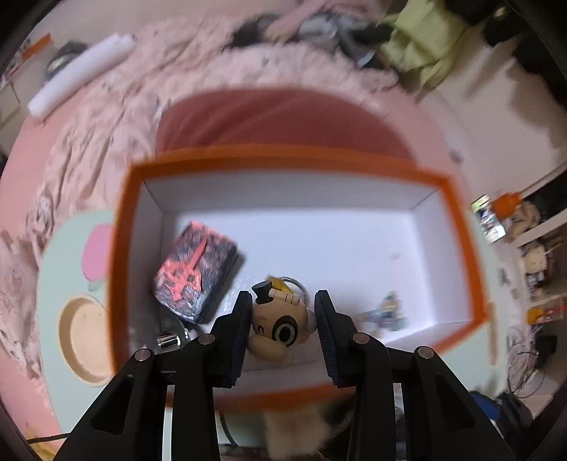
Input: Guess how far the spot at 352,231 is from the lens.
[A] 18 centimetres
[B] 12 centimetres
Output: A
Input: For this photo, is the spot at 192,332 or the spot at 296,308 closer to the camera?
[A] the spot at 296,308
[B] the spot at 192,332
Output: A
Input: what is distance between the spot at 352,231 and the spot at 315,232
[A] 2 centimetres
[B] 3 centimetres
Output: B
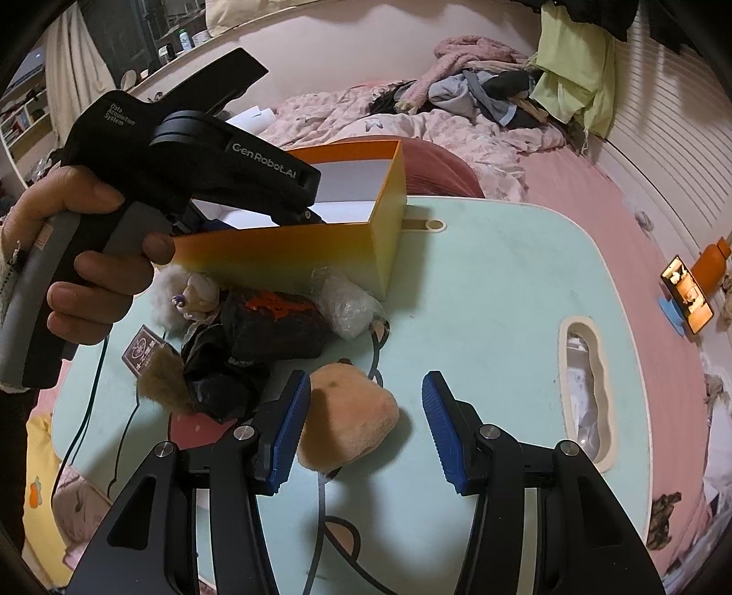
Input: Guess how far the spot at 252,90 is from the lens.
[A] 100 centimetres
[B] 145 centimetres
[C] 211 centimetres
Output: A
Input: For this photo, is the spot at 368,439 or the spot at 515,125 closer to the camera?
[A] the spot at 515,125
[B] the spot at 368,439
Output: B
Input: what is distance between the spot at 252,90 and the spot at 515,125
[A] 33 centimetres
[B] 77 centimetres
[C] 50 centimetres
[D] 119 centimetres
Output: D
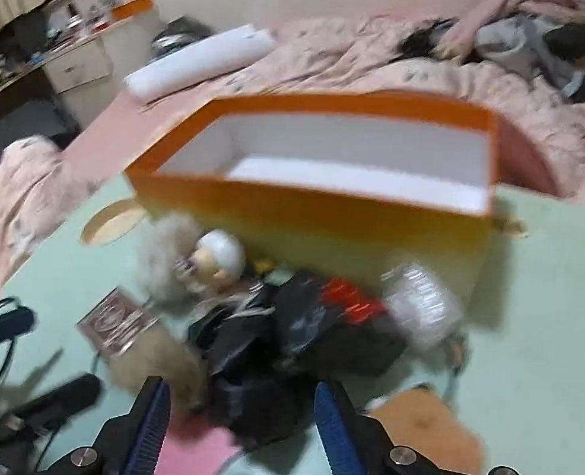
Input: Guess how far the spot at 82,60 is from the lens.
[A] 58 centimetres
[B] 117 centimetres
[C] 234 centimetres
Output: B
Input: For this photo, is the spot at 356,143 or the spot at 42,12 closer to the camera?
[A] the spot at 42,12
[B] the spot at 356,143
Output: B
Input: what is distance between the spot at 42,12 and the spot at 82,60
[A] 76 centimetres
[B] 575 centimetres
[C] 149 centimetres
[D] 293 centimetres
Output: A
